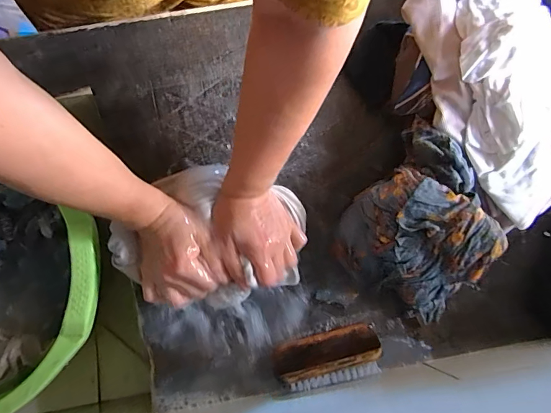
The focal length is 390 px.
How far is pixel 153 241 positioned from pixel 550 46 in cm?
48.3

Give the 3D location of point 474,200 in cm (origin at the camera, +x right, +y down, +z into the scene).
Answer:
(21.5, -0.6, 42.0)

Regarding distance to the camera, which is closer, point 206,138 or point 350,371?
point 350,371

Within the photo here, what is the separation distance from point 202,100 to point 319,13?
0.875 feet

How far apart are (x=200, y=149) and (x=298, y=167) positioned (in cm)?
12.9

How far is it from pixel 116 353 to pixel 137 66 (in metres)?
0.449

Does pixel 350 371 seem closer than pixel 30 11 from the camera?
Yes

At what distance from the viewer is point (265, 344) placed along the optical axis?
49.0 centimetres

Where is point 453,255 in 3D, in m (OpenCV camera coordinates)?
(0.198, 0.055, 0.431)

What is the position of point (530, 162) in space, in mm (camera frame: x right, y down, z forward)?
(286, -50, 436)

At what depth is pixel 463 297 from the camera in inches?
20.42

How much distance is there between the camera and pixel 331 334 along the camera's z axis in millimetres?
490

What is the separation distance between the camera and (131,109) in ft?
1.652

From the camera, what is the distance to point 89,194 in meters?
0.361

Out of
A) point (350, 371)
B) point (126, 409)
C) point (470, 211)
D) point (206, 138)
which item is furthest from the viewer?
point (126, 409)

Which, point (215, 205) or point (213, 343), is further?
point (213, 343)

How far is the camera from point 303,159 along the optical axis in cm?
50.6

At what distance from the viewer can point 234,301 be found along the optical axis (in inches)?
18.76

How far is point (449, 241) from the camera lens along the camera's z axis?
0.424 metres

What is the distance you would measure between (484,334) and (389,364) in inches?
4.94

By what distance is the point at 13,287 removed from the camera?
53.4 centimetres

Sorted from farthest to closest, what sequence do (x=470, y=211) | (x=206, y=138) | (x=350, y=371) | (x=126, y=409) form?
(x=126, y=409)
(x=206, y=138)
(x=350, y=371)
(x=470, y=211)

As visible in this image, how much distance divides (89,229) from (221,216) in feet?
0.567
